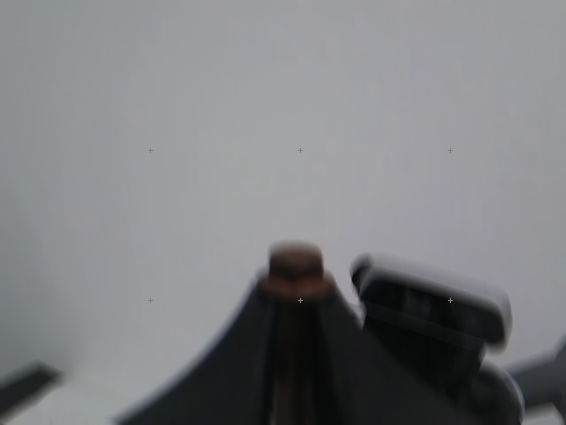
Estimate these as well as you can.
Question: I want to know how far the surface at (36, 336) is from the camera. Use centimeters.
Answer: Roughly 68.1cm

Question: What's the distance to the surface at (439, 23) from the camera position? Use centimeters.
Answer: Roughly 50.2cm

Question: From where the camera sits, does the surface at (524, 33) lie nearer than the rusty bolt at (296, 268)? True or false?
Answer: False

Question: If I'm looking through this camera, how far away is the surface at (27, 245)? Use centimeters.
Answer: Roughly 65.7cm

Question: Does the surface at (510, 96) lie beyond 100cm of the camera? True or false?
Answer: False

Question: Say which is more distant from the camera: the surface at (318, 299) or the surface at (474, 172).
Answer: The surface at (474, 172)

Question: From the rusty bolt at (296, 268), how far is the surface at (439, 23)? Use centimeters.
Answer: Roughly 47.9cm

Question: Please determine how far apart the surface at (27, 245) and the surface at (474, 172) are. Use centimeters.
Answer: Roughly 63.2cm

